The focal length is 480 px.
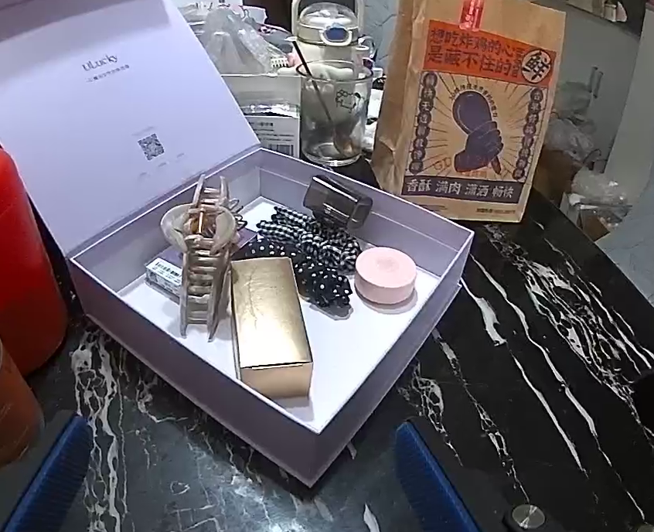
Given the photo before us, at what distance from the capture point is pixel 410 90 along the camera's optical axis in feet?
1.30

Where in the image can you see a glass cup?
(333,116)

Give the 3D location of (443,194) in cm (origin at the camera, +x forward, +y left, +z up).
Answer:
(45.7, -11.6, 7.0)

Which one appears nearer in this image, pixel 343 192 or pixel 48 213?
pixel 48 213

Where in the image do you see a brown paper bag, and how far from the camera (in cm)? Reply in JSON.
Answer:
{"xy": [468, 108], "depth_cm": 40.7}

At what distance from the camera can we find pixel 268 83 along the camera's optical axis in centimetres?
48.4

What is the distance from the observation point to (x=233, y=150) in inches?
16.76

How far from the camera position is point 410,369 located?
33.2cm

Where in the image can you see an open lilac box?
(328, 419)

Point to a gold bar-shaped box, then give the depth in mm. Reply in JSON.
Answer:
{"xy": [268, 325], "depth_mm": 296}

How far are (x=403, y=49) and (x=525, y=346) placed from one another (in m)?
0.27

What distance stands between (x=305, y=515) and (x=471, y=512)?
7.61 inches

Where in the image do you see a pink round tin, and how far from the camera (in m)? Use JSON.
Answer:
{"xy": [386, 275], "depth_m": 0.370}

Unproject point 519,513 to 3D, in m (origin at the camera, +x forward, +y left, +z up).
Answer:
(0.075, -0.038, -0.045)

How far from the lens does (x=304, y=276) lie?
1.201ft

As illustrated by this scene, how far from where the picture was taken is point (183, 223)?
31.8 centimetres

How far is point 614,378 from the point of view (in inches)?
13.23

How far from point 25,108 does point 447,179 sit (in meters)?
0.38

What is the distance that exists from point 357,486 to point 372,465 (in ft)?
0.06

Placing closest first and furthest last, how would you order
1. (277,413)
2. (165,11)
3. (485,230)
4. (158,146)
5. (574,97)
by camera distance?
(277,413) → (158,146) → (165,11) → (485,230) → (574,97)

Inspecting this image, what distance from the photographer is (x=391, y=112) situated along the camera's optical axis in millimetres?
447

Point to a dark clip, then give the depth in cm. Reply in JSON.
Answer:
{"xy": [335, 200], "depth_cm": 38.2}
